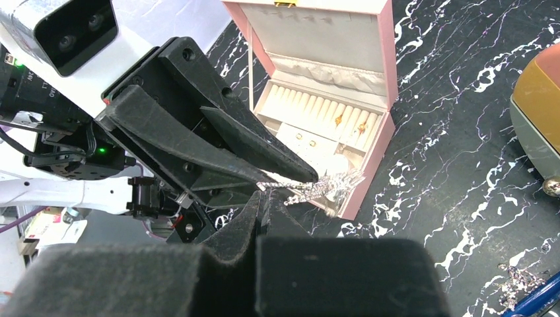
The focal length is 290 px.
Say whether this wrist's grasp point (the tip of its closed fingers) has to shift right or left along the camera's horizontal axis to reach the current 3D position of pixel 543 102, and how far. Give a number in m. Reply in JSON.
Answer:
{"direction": "right", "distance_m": 0.268}

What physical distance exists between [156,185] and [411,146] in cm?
48.9

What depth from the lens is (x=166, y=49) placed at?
0.557ft

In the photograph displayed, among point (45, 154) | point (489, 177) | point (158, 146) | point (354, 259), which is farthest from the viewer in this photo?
point (489, 177)

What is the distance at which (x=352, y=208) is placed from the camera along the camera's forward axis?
447 mm

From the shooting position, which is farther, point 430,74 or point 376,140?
point 430,74

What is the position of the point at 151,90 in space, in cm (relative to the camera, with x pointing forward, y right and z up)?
(17.0, -7.7, 4.2)

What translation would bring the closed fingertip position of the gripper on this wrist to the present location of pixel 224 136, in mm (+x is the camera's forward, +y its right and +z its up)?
(47, -30, 35)

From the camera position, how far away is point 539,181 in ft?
1.242

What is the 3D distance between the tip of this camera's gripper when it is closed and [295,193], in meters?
0.030

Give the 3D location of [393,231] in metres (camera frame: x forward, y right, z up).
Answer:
(0.450, 0.178, -0.110)

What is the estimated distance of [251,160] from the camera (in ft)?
0.660

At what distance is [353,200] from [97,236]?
0.740 m

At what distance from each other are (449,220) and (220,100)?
39.2 cm

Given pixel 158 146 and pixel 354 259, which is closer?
pixel 354 259

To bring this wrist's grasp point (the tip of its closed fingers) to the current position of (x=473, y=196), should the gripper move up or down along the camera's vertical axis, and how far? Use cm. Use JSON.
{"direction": "down", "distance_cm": 3.3}

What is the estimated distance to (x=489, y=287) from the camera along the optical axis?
379 millimetres

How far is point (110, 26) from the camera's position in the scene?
6.21 inches

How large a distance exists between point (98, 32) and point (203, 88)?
62 millimetres

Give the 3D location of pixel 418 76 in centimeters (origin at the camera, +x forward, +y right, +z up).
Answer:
(48.5, 23.5, 14.5)

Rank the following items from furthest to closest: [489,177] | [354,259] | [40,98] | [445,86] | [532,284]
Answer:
[445,86], [489,177], [532,284], [40,98], [354,259]

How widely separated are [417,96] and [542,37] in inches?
7.06

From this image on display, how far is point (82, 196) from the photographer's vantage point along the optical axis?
0.475 m

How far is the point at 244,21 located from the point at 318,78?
14.3 centimetres

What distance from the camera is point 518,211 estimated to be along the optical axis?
1.254 feet

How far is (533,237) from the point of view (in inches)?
14.55

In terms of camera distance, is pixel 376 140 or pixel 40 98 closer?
pixel 40 98
